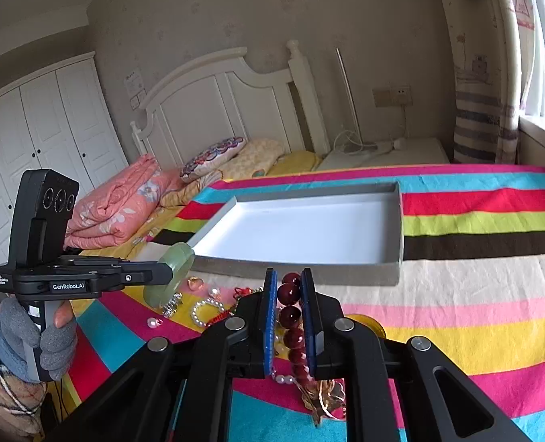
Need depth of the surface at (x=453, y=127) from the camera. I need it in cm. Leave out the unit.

81.1

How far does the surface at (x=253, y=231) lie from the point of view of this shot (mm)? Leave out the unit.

384

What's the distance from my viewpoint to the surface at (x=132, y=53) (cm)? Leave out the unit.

135.8

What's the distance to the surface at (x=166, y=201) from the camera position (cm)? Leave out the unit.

118.6

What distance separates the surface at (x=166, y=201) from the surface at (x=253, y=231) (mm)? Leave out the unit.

957

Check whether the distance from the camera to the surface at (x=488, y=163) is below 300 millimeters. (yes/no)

No.

